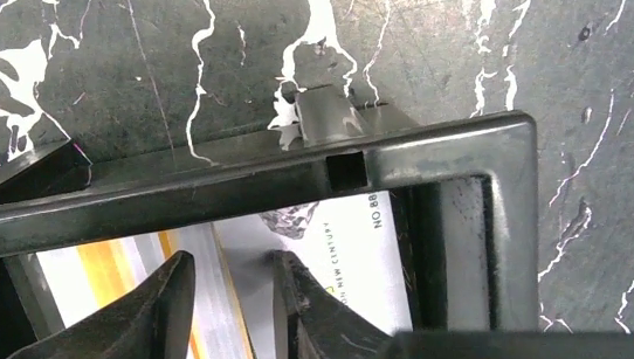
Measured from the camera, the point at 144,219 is 0.094 meters away.
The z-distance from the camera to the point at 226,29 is 0.160 meters.
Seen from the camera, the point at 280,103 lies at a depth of 0.169 meters.
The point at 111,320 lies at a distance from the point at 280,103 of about 0.100 meters.
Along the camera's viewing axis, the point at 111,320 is 0.086 meters out.
